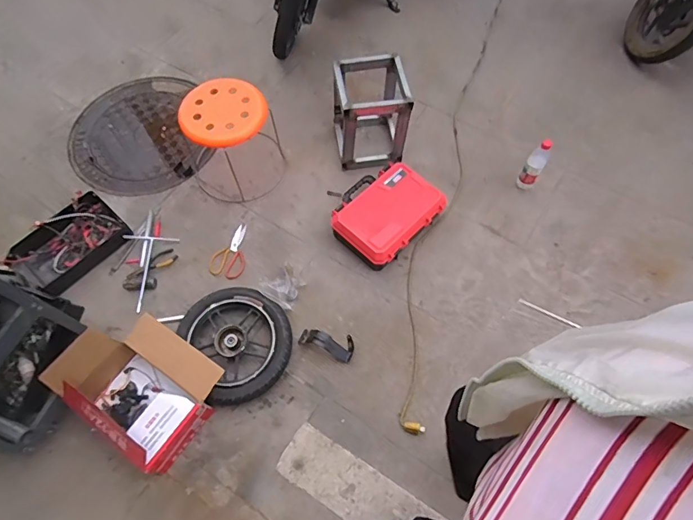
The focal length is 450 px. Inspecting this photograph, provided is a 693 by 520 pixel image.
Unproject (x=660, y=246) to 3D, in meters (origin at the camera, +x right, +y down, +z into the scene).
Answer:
(1.117, -0.049, 1.590)

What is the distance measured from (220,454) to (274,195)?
36.19 inches

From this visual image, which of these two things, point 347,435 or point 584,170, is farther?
point 584,170

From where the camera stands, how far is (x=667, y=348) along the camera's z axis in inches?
9.78

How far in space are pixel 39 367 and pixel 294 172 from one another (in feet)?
3.54

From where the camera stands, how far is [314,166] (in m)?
1.80

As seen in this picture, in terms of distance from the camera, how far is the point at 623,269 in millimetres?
1566

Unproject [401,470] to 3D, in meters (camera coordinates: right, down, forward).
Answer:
(0.163, 0.623, 1.323)

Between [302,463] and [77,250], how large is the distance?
1102 millimetres

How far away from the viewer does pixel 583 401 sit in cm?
24.2

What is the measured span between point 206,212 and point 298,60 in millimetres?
852

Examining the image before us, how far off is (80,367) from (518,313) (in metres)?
1.39

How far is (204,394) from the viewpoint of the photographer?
1314mm

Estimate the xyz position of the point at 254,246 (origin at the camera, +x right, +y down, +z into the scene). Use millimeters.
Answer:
(-339, -51, 1640)

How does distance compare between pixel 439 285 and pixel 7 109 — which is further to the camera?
pixel 7 109

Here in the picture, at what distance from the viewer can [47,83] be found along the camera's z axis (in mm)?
2033

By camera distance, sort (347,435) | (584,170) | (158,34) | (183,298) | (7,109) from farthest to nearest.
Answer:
(158,34) > (7,109) > (584,170) > (183,298) > (347,435)

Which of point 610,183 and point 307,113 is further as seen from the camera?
point 307,113

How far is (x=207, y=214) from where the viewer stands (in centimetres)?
169.2

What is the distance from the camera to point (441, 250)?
162.1cm

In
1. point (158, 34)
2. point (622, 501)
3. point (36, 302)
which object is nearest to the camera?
point (622, 501)

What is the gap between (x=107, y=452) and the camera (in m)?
1.40

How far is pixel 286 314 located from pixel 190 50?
148.2 centimetres
